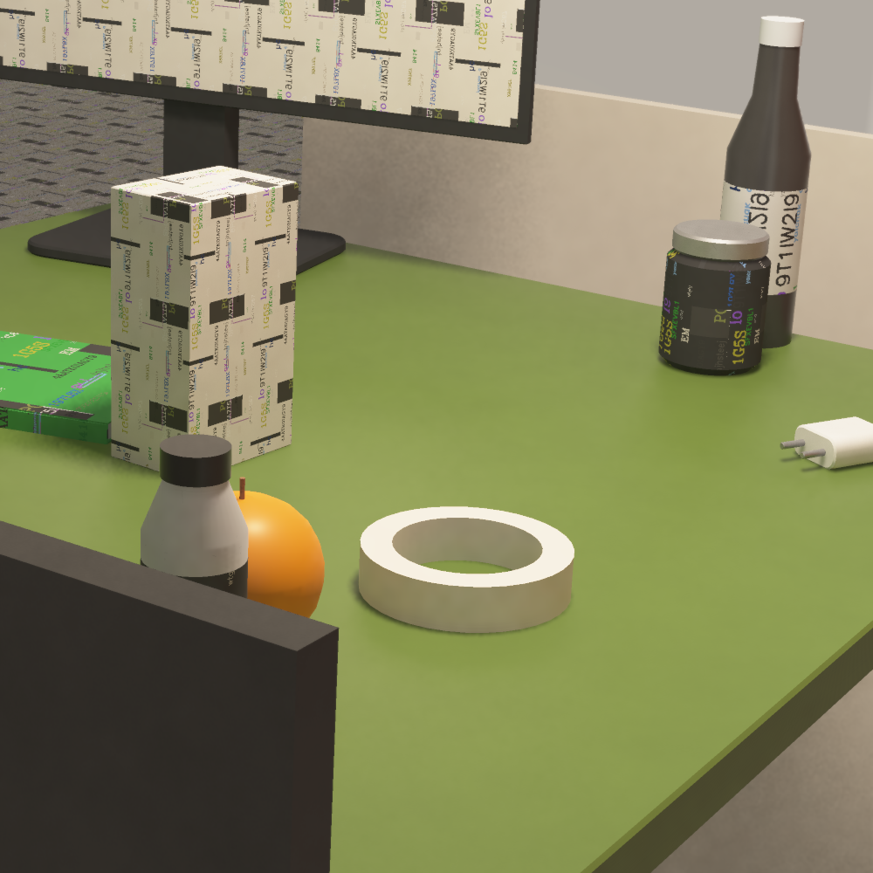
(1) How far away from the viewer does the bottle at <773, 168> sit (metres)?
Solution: Approximately 1.459 m.
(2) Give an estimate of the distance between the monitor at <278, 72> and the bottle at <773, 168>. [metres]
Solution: Approximately 0.401 m.
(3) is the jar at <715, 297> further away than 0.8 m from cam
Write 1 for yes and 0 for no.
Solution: 1
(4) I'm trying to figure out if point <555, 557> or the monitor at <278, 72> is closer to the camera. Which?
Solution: Point <555, 557>.
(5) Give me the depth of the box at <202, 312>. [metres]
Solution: Approximately 1.157 m.
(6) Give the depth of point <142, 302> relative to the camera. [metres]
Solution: Approximately 1.169 m.
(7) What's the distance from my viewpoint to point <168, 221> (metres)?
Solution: Approximately 1.142 m.
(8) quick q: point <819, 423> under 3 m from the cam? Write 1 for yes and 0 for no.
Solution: 1
